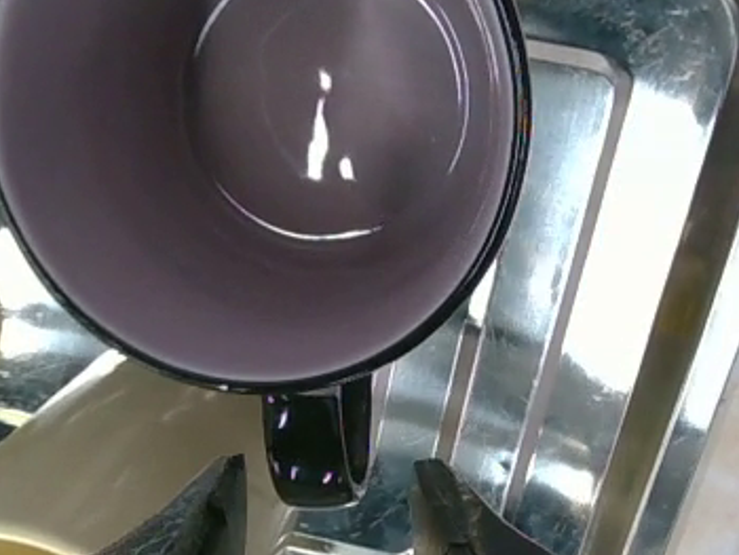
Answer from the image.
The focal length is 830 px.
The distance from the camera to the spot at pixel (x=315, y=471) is 16 cm.
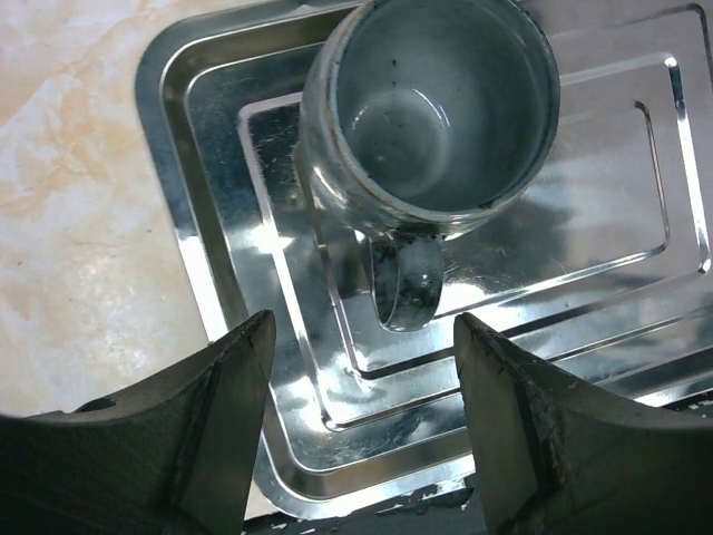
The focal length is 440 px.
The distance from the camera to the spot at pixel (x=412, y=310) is 16 cm.
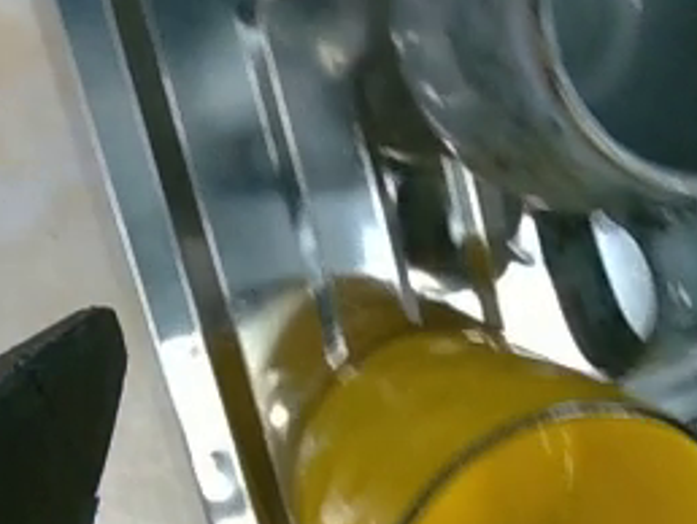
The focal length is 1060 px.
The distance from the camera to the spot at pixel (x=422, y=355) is 26 cm.
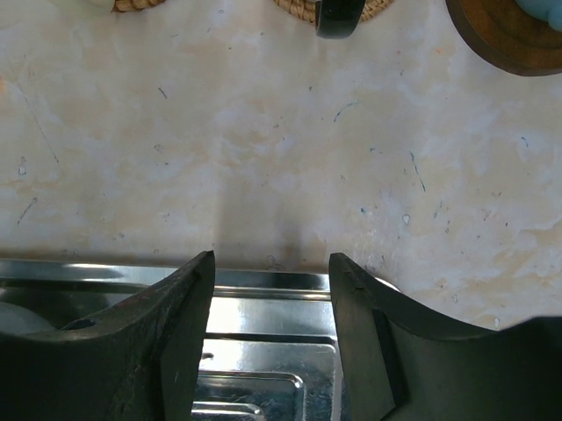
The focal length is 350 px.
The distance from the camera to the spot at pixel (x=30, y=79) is 19 cm.
